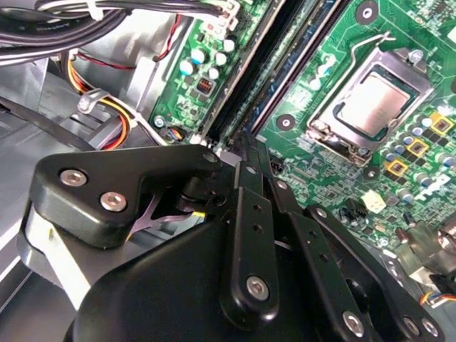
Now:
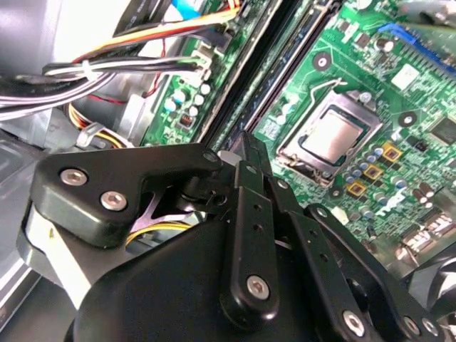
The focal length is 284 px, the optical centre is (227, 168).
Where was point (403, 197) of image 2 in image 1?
[448, 178]
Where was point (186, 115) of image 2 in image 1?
[204, 80]
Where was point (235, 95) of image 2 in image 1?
[263, 54]
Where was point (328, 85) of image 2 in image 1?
[372, 42]
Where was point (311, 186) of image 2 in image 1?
[343, 165]
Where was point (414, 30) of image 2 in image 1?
out of view
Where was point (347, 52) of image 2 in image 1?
[397, 0]
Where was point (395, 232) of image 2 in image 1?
[435, 219]
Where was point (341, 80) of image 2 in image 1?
[388, 34]
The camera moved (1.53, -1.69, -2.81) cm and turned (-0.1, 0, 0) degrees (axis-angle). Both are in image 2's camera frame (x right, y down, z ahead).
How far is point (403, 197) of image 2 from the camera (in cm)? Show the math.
Same point in image 1: (448, 178)
Lens distortion: small
Without the rotation = (448, 178) rotated by (0.1, 0, 0) degrees = (448, 178)
Disparity in x = 448 - 403 = 45 px
Pixels from centre = 448 - 227 = 221 px
Depth = (focal length × move right - pixels from centre × move ahead) / disparity = (284 × 1.53 - 221 × (-2.81)) / 45 = (434.52 - (-621.01)) / 45 = 1055.53 / 45 = 23.5 cm
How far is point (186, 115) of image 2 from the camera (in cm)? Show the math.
Same point in image 1: (204, 80)
Lens distortion: small
Without the rotation = (204, 80) rotated by (0.1, 0, 0) degrees = (204, 79)
Disparity in y = 79 - 115 = -36 px
Pixels from centre = 79 - 168 = -89 px
Depth = (focal length × move down - pixels from centre × move ahead) / disparity = (284 × (-1.69) - (-89) × (-2.81)) / (-36) = (-479.96 - 250.09) / (-36) = -730.05 / (-36) = 20.3 cm
